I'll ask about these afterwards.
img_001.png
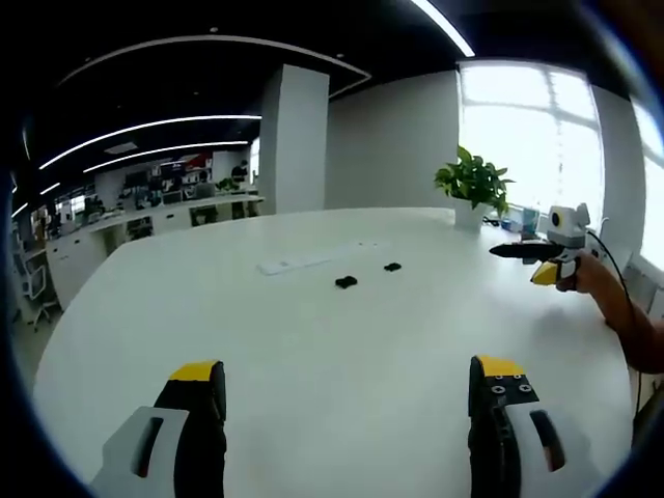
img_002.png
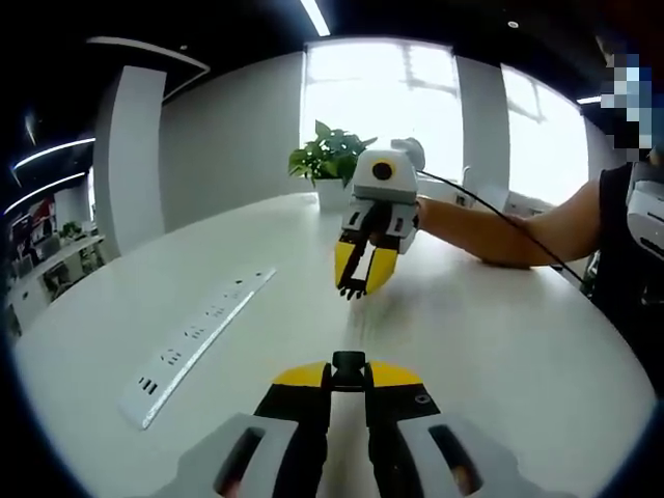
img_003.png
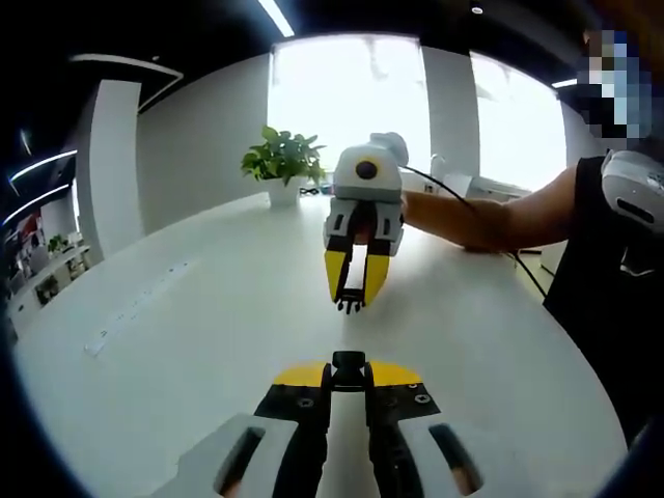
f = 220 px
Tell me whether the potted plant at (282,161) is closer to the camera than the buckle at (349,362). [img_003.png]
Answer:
No
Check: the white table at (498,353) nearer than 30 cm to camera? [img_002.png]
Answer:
Yes
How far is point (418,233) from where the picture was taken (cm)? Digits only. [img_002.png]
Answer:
54.5
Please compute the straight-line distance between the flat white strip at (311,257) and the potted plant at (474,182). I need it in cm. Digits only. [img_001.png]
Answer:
74.5
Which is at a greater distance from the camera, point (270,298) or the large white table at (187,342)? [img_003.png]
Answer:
point (270,298)
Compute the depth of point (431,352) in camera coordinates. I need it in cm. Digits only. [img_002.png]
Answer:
18.0
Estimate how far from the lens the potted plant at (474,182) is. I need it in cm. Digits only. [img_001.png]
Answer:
73.9
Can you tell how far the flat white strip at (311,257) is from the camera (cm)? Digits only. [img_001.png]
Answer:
42.9
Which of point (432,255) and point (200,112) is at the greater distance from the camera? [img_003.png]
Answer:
point (200,112)
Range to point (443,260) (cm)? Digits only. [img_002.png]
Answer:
38.0
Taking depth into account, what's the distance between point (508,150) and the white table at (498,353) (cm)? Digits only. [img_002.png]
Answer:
263.4
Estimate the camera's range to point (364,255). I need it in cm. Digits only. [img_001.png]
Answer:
45.6
